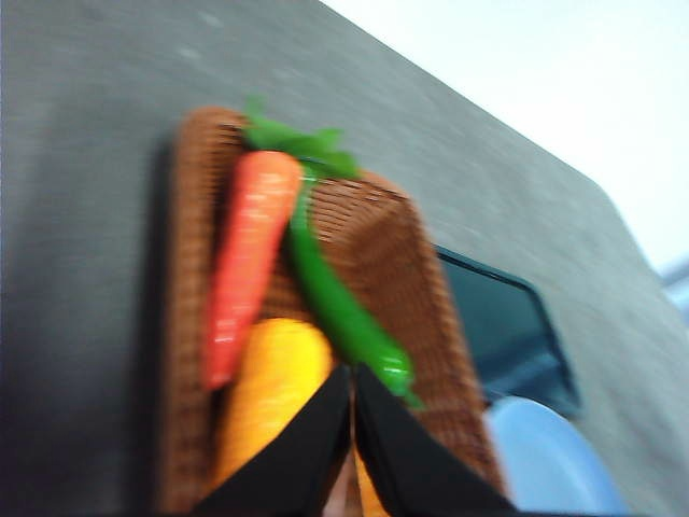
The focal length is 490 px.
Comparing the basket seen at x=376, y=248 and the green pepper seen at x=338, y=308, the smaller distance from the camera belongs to the green pepper.
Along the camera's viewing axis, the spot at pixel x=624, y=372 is 25 in out.
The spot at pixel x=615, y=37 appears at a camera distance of 32 in.
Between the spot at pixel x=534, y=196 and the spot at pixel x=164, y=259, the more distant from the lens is the spot at pixel x=534, y=196.
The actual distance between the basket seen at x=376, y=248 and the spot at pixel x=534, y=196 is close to 20 in.
